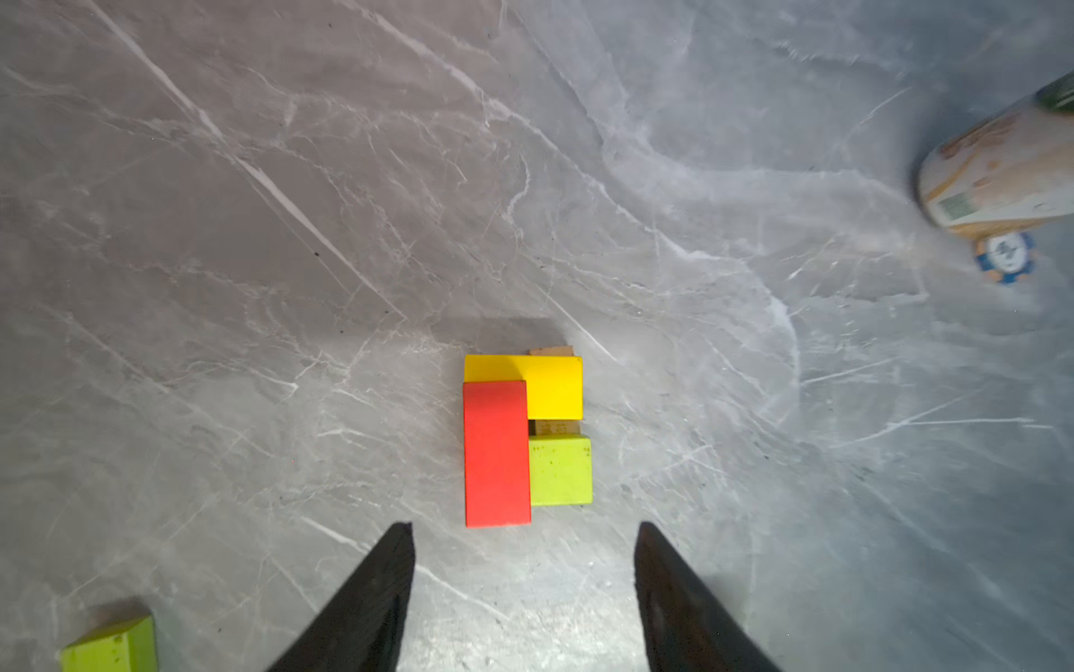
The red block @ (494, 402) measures 3cm across.
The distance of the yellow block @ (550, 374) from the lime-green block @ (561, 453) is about 4cm.
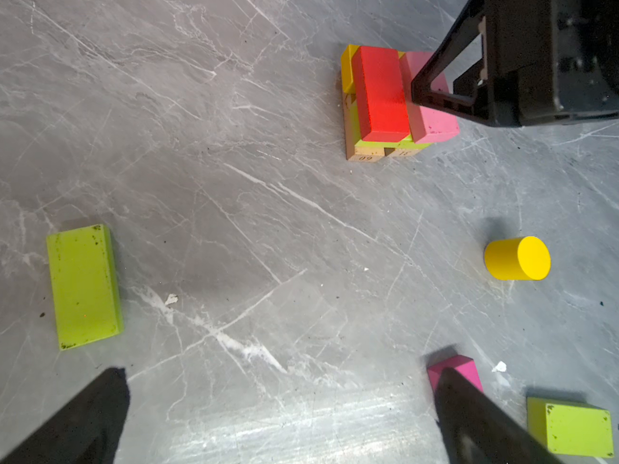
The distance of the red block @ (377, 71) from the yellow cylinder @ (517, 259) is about 16cm.
